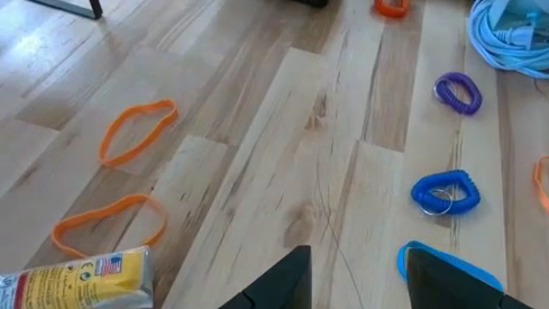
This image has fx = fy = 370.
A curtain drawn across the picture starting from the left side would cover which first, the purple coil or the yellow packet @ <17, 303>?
The yellow packet
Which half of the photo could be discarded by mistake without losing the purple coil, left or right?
Left
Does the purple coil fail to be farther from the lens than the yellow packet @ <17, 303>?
No
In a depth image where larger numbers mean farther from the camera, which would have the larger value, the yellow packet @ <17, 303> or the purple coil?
The purple coil
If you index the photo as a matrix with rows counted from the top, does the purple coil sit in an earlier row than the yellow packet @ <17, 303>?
Yes
